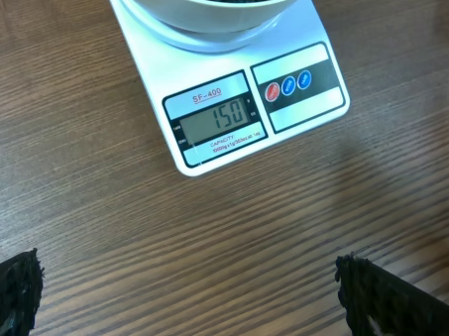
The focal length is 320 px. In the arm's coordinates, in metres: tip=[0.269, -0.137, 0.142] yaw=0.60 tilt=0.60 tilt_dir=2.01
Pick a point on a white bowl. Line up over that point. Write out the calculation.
White bowl: pixel (198, 15)
Where the gripper would land: (174, 228)
Gap right in the image ≈ 0.007 m
Gap up in the image ≈ 0.120 m
Image right, in the arm's axes = (cos(yaw), sin(yaw)) = (cos(0.60), sin(0.60)) = (0.825, 0.565)
Image up, in the arm's axes = (-sin(yaw), cos(yaw)) = (-0.565, 0.825)
Move = gap right * image right + gap up * image up = 0.007 * (0.825, 0.565) + 0.120 * (-0.565, 0.825) = (-0.062, 0.103) m
Target = tip + move = (0.269, -0.137) + (-0.062, 0.103) = (0.207, -0.034) m
Distance to move = sqrt((-0.062)^2 + 0.103^2) = 0.120 m
Lined up before moving (within 0.02 m)? 0.120 >= 0.02, so no
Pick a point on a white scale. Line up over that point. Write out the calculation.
White scale: pixel (247, 88)
Where the gripper would land: (174, 228)
Gap right in the image ≈ 0.052 m
Gap up in the image ≈ 0.106 m
Image right, in the arm's axes = (cos(yaw), sin(yaw)) = (cos(0.60), sin(0.60)) = (0.825, 0.565)
Image up, in the arm's axes = (-sin(yaw), cos(yaw)) = (-0.565, 0.825)
Move = gap right * image right + gap up * image up = 0.052 * (0.825, 0.565) + 0.106 * (-0.565, 0.825) = (-0.017, 0.117) m
Target = tip + move = (0.269, -0.137) + (-0.017, 0.117) = (0.252, -0.020) m
Distance to move = sqrt((-0.017)^2 + 0.117^2) = 0.118 m
Lined up before moving (within 0.02 m)? 0.118 >= 0.02, so no
